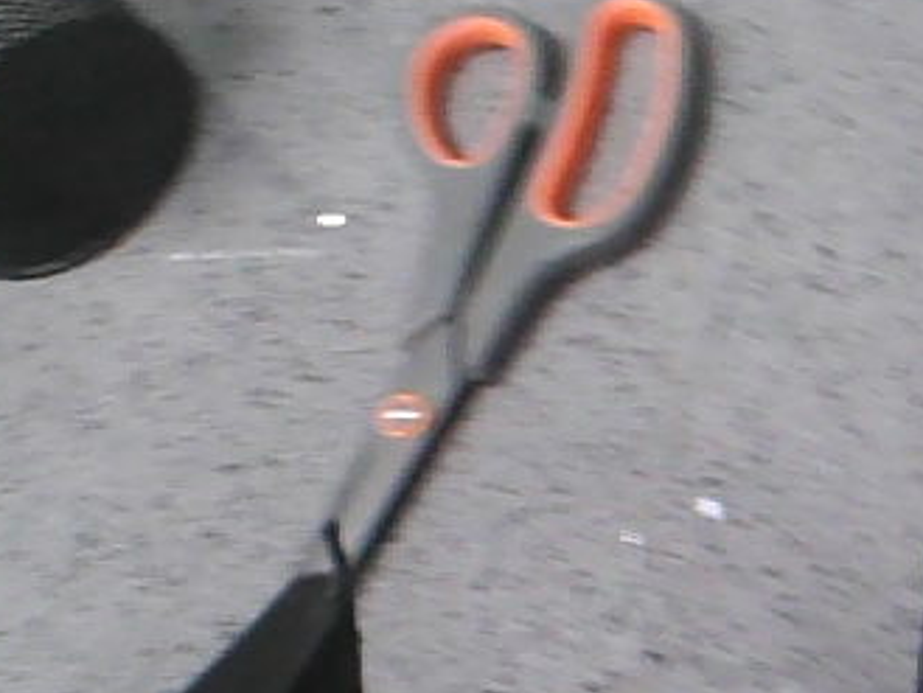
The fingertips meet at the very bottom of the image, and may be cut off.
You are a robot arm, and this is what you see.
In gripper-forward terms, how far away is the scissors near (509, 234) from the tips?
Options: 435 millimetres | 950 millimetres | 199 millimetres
199 millimetres
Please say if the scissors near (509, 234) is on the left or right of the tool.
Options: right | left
left
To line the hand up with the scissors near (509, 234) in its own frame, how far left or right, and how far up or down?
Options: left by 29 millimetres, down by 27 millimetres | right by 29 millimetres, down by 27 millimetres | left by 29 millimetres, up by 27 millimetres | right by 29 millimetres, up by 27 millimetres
left by 29 millimetres, down by 27 millimetres
